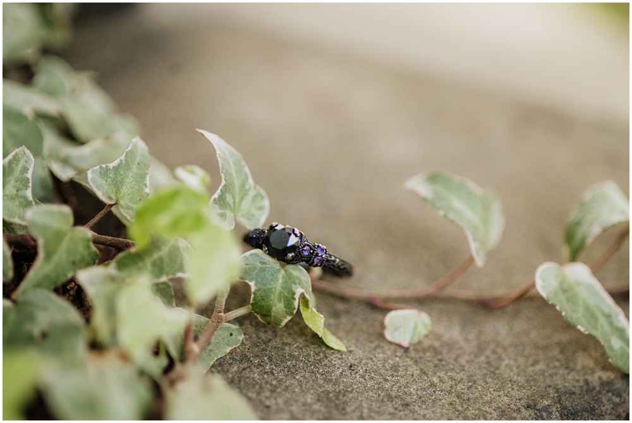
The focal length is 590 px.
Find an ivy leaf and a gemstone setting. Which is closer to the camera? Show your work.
Ivy leaf: at (198, 234), depth ≈ 8.8 cm
Gemstone setting: at (282, 241), depth ≈ 11.2 cm
Comparison: 8.8 < 11.2
Answer: ivy leaf
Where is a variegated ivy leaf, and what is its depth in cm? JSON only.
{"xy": [236, 188], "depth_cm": 11.7}
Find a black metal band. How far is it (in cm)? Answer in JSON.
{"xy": [296, 248], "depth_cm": 11.3}
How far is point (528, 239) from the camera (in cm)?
17.0
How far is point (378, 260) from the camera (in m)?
0.157
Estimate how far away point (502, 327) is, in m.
0.143
